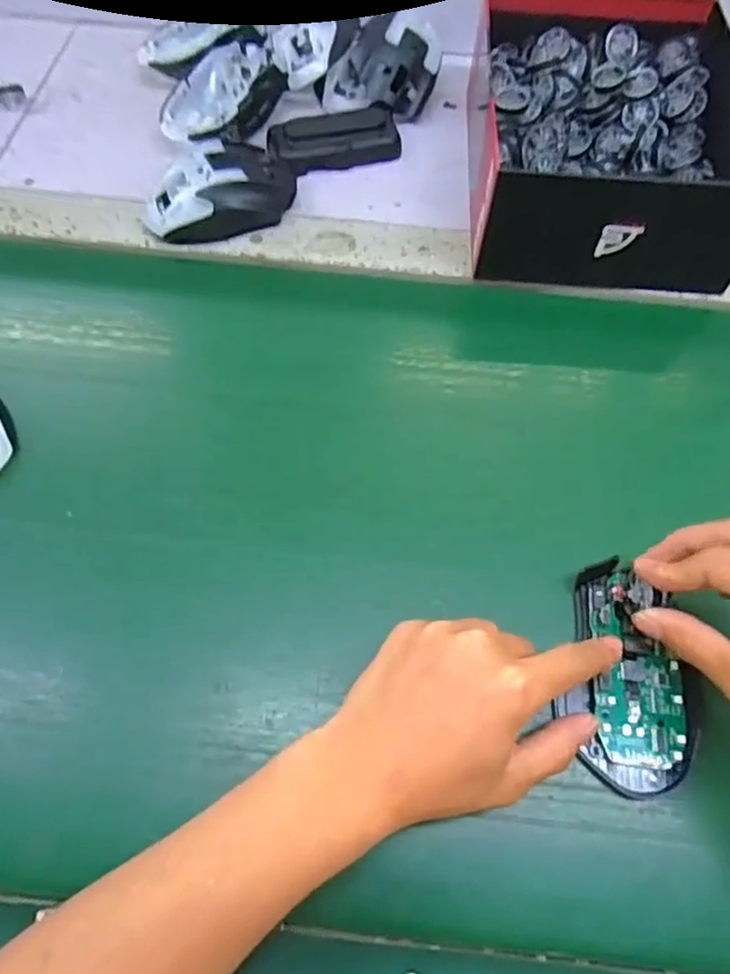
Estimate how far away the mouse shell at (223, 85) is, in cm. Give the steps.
Edge pixels: (266, 44), (170, 140)
True size ≈ 11.4 cm
Size in the image = sqrt((266 - 170)^2 + (140 - 44)^2) = 136 px
Focal length ≈ 630 px
Depth = focal length * true size / size in the image = 630 * 11.4 / 136 = 52.8 cm
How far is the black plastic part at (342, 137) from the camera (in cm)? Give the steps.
Edge pixels: (267, 153), (399, 132)
True size ≈ 11.0 cm
Size in the image = sqrt((399 - 267)^2 + (153 - 132)^2) = 134 px
Depth = focal length * true size / size in the image = 630 * 11.0 / 134 = 51.7 cm
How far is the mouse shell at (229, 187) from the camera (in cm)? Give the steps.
Edge pixels: (149, 199), (294, 198)
True size ≈ 11.0 cm
Size in the image = sqrt((294 - 149)^2 + (199 - 198)^2) = 145 px
Depth = focal length * true size / size in the image = 630 * 11.0 / 145 = 47.8 cm
